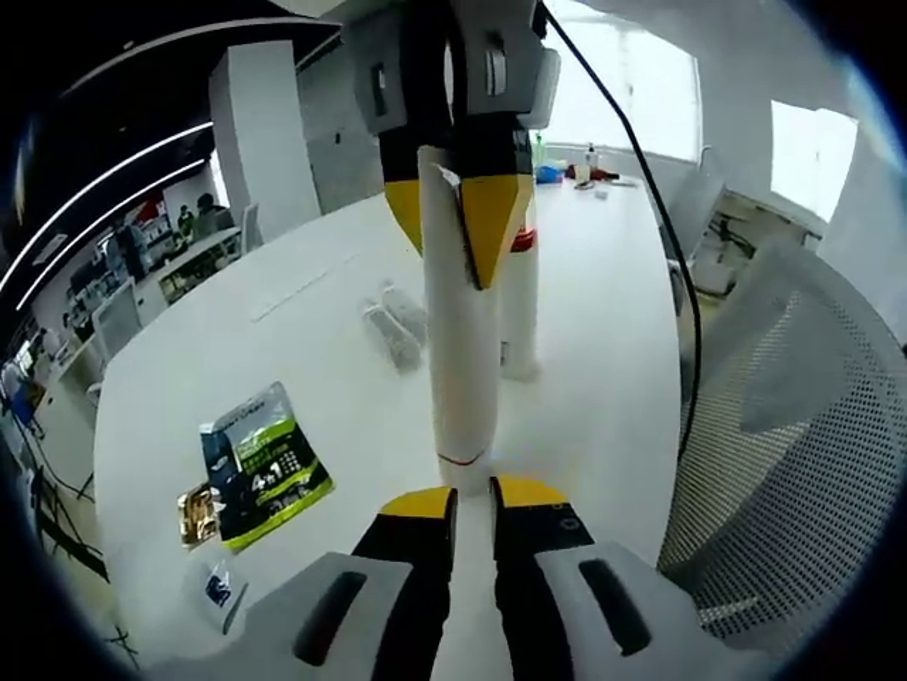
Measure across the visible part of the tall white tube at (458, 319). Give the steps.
Actual span ≈ 3.2 cm
Edges: (427, 322), (496, 317)
Apparent span = √((496 - 427)² + (322 - 317)²) = 69 px
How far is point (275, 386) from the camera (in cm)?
28.6
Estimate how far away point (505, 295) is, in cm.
21.3
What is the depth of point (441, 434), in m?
0.154
